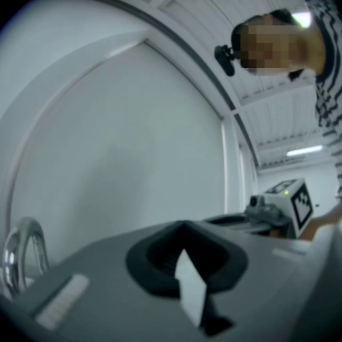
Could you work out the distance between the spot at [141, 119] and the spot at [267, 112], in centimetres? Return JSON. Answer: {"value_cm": 227}
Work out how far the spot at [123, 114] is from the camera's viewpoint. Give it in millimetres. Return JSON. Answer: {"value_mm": 433}
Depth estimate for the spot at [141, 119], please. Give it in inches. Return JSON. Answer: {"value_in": 19}
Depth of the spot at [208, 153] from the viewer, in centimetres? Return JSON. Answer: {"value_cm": 91}
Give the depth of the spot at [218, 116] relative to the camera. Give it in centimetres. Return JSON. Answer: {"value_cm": 136}
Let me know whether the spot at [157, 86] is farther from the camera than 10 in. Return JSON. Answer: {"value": true}
